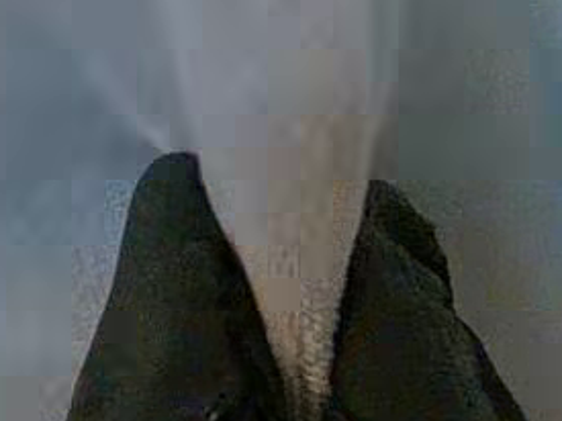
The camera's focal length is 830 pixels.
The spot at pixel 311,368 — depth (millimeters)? About 66 millimeters.
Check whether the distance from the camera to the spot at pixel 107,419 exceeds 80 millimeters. No.
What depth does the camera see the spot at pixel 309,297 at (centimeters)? About 6.8 centimeters.
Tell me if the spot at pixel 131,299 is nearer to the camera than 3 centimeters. No.
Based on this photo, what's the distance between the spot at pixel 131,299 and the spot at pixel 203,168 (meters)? About 0.013 meters.
